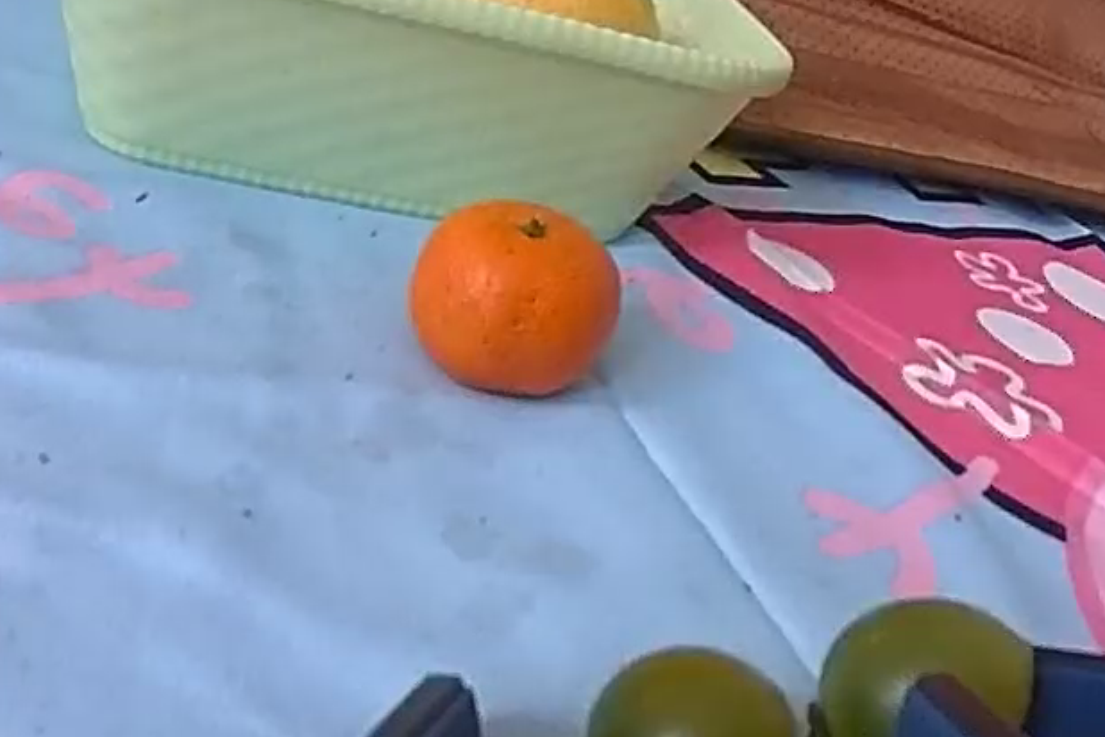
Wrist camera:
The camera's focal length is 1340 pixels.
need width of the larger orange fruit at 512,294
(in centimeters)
3.7 centimeters.
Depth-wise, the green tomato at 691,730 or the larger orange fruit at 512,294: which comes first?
The green tomato.
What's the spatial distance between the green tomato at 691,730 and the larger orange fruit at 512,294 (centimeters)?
9.7 centimeters.
